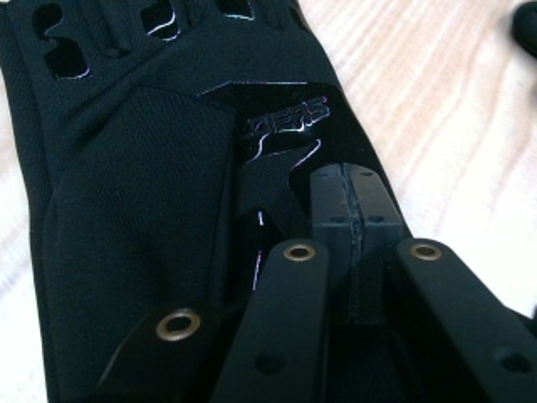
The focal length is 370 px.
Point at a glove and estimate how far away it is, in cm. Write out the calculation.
Pixel: (175, 96)
Edges: (29, 202), (371, 150)
Apparent span = √((371 − 29)² + (202 − 150)²) = 346 px
Actual span ≈ 9.5 cm
Distance from the camera = focal length × actual span / apparent span = 370 × 9.5 / 346 = 10.2 cm
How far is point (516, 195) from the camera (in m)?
0.124
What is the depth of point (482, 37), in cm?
14.5
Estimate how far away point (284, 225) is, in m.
0.098
